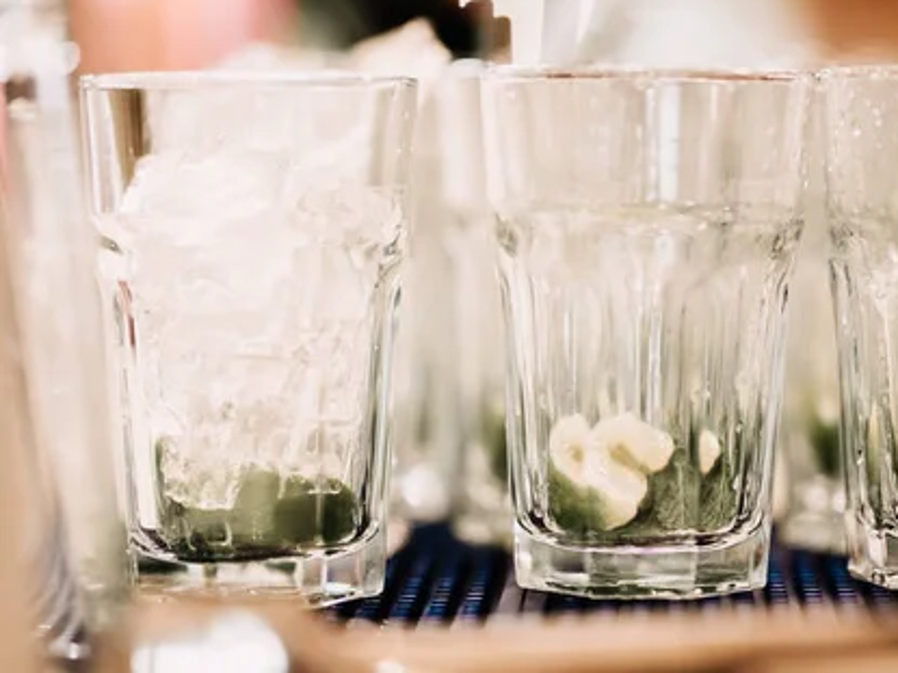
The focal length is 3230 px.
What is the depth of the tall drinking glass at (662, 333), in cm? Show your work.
Endpoints: (645, 69), (632, 599)
Actual size: about 13.3 cm
Size in the image = sqrt((645 - 632)^2 + (599 - 69)^2) = 530 px
Distance = focal length * actual size / size in the image = 3230 * 13.3 / 530 = 81.1 cm
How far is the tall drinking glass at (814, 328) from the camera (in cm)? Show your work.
Endpoints: (814, 106), (814, 551)
Actual size: about 12.7 cm
Size in the image = 551 - 106 = 445 px
Distance = focal length * actual size / size in the image = 3230 * 12.7 / 445 = 92.2 cm
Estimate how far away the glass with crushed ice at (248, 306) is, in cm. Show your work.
Endpoints: (248, 72), (248, 593)
Actual size: about 12.9 cm
Size in the image = 593 - 72 = 521 px
Distance = focal length * actual size / size in the image = 3230 * 12.9 / 521 = 80.0 cm
